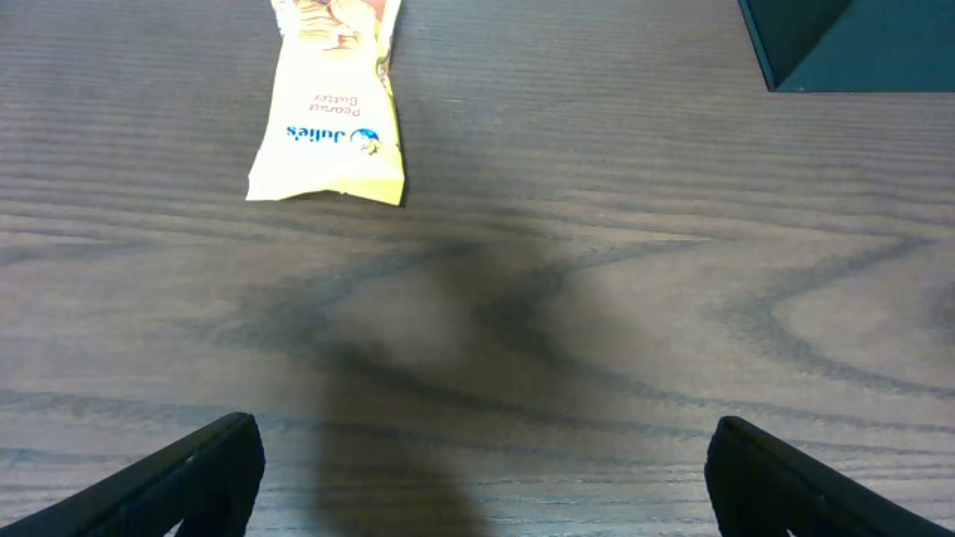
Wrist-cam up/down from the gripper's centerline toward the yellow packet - up
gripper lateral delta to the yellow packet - 6.4cm left
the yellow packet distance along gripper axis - 13.7cm
